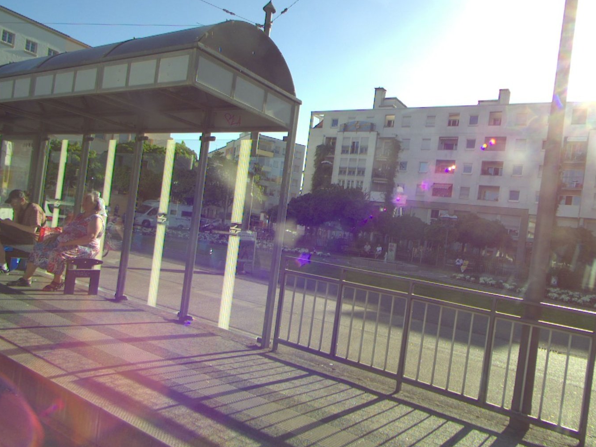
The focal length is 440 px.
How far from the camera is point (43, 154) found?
773cm

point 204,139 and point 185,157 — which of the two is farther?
point 185,157

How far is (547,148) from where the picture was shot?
3.18 m

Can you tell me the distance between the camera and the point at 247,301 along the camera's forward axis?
811cm

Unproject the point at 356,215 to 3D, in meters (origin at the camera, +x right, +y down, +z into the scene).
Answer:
(4.77, -0.63, 34.67)

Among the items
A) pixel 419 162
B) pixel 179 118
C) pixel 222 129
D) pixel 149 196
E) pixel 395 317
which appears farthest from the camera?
pixel 419 162

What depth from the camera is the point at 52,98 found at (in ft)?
15.8

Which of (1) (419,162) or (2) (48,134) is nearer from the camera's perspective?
(2) (48,134)

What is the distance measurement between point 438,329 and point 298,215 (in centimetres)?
3845

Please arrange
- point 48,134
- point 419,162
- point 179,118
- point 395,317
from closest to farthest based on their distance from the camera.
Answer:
point 179,118
point 48,134
point 395,317
point 419,162

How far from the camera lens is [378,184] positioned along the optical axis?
194 ft

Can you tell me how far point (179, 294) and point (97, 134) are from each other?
2.77m

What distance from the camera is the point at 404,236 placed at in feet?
158

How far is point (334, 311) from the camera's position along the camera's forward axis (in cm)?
858

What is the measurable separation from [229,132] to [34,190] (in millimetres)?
4372

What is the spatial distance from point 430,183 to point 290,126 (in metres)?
51.8

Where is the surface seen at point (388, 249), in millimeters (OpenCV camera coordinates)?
(8818, 2422, 41598)

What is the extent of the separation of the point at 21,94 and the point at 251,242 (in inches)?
335

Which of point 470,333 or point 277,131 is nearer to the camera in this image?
point 277,131

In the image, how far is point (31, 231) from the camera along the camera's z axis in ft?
22.6

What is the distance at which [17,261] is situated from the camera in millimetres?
7282

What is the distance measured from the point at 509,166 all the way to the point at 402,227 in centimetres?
1730

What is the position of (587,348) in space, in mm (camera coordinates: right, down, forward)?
(5688, 2361, 8037)
